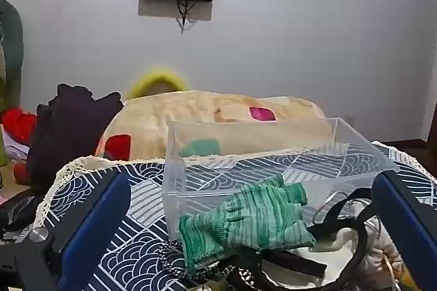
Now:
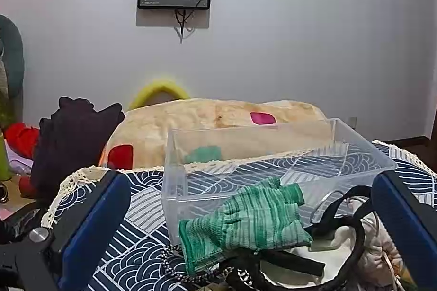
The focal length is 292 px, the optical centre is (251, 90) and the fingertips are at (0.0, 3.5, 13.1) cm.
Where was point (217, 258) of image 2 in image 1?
[218, 256]
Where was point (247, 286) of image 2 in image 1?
[248, 285]
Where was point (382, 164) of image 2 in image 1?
[383, 165]
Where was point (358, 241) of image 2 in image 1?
[360, 243]
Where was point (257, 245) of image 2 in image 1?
[259, 244]
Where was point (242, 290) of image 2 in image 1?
[242, 289]
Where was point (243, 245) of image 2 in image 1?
[245, 244]
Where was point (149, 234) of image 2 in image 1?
[147, 228]
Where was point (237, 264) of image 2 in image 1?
[239, 263]
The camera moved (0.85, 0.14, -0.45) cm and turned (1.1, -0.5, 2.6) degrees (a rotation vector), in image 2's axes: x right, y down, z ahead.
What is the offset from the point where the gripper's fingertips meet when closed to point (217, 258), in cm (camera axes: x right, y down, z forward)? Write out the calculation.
In image 1: (218, 256)
Lens distortion: too large to triangulate
Depth by eye ≈ 19.7 cm
Right of the camera ≈ -2.7 cm
Down from the camera ≈ 12.9 cm
Offset = (right, down, depth) - fingertips = (-2.7, 12.9, 19.7) - (0.0, 3.5, 13.1) = (-2.7, 9.4, 6.6) cm
Is that point where the fingertips would close? no
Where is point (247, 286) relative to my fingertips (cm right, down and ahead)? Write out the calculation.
In image 1: (248, 285)
Lens distortion: too large to triangulate
Depth by eye ≈ 16.9 cm
Right of the camera ≈ -0.3 cm
Down from the camera ≈ 13.5 cm
Offset = (right, down, depth) - fingertips = (-0.3, 13.5, 16.9) - (0.0, 3.5, 13.1) = (-0.3, 10.0, 3.8) cm
Is that point where the fingertips would close? no
